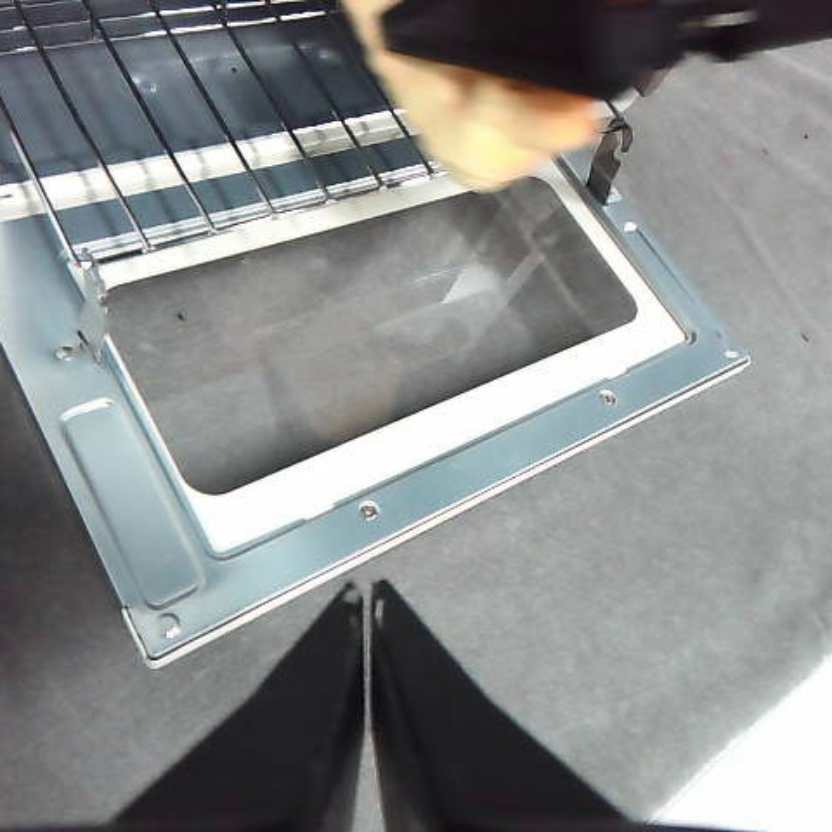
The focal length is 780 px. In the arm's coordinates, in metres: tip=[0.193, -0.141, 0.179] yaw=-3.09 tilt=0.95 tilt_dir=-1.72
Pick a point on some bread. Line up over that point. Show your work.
Bread: at (494, 120)
Where the gripper would land: (243, 746)
Error right in the picture ≈ 0.045 m
Error up in the picture ≈ 0.158 m
Picture right, in the arm's axes = (cos(yaw), sin(yaw)) = (cos(-3.09), sin(-3.09)) = (-0.999, -0.052)
Picture up, in the arm's axes = (-sin(yaw), cos(yaw)) = (0.052, -0.999)
Move = error right × picture right + error up × picture up = 0.045 × (-0.999, -0.052) + 0.158 × (0.052, -0.999) = (-0.037, -0.160) m
Goal = tip + move = (0.193, -0.141) + (-0.037, -0.160) = (0.156, -0.301) m
Length of the move = √((-0.037)² + (-0.160)²) = 0.164 m
Lined up to begin with (within 0.02 m)? 0.164 ≥ 0.02, so no
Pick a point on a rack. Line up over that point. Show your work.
Rack: at (163, 103)
Where the gripper would land: (243, 746)
Error right in the picture ≈ -0.062 m
Error up in the picture ≈ 0.256 m
Picture right, in the arm's axes = (cos(yaw), sin(yaw)) = (cos(-3.09), sin(-3.09)) = (-0.999, -0.052)
Picture up, in the arm's axes = (-sin(yaw), cos(yaw)) = (0.052, -0.999)
Move = error right × picture right + error up × picture up = -0.062 × (-0.999, -0.052) + 0.256 × (0.052, -0.999) = (0.075, -0.253) m
Goal = tip + move = (0.193, -0.141) + (0.075, -0.253) = (0.268, -0.394) m
Length of the move = √(0.075² + (-0.253)²) = 0.264 m
Lined up to begin with (within 0.02 m)? 0.264 ≥ 0.02, so no
